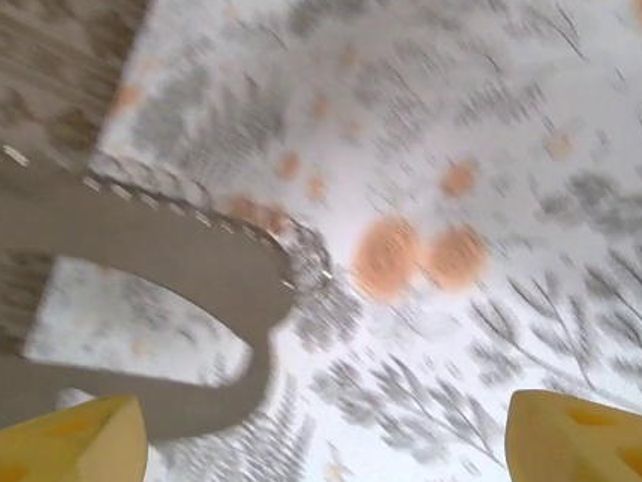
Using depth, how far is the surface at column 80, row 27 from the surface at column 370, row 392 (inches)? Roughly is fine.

around 26 in

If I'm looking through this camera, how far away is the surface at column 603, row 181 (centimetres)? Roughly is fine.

around 22 cm

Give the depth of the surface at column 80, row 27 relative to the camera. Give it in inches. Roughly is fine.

around 29 in

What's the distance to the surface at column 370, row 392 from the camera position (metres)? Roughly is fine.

around 0.28 m

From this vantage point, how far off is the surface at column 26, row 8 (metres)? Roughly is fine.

around 0.69 m

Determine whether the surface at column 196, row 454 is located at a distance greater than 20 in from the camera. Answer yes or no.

no

